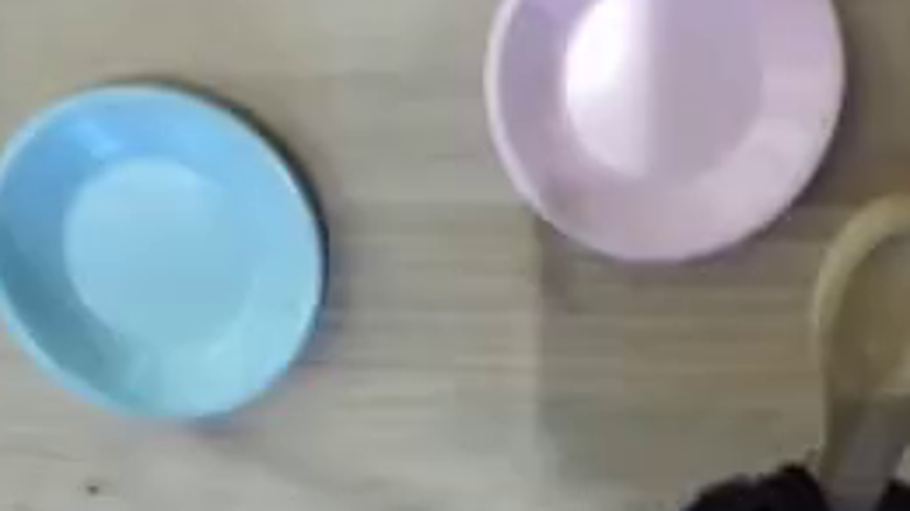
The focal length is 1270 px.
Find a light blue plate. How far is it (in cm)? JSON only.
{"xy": [152, 222], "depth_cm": 30.0}
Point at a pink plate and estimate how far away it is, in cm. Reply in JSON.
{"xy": [663, 40], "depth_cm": 28.5}
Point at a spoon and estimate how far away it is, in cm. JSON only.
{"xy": [904, 281], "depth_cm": 31.0}
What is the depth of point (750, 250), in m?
0.31
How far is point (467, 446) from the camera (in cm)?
32.7
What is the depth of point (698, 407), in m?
0.32
